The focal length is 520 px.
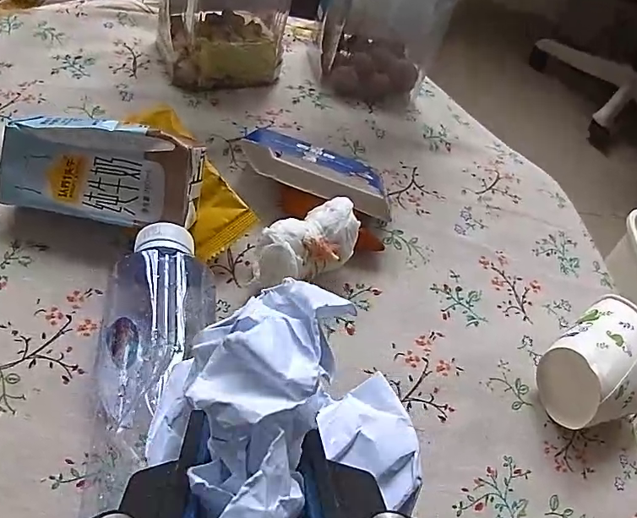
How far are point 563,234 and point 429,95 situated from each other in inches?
7.25

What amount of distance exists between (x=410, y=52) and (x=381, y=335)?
0.822 feet

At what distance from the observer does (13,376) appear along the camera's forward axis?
222 millimetres

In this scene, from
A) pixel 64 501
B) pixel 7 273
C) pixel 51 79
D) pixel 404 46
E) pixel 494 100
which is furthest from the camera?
pixel 494 100

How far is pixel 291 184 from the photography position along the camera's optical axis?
31.8 centimetres

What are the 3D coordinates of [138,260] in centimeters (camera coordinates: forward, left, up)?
(24.5, 8.8, 0.0)

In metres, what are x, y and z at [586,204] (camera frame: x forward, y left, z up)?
(0.946, -0.540, 0.116)

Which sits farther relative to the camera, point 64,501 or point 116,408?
point 116,408

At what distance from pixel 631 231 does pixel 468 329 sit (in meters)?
0.27

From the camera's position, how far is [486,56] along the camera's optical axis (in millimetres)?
1231

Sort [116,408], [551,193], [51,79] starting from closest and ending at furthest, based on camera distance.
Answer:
[116,408]
[51,79]
[551,193]

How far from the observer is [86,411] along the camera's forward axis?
0.22 meters

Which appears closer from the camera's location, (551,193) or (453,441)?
(453,441)

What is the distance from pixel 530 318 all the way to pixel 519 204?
116mm

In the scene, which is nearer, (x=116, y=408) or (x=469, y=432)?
(x=116, y=408)

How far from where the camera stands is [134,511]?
0.252ft

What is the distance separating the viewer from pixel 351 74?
42.6 centimetres

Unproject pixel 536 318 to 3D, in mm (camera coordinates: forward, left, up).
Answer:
(342, -154, -39)

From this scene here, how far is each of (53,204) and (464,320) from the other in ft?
0.84

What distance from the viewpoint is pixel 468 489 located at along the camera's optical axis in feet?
0.83

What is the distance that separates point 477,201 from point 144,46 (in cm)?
30.9

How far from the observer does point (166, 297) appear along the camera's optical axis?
9.24 inches

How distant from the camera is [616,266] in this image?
1.560ft
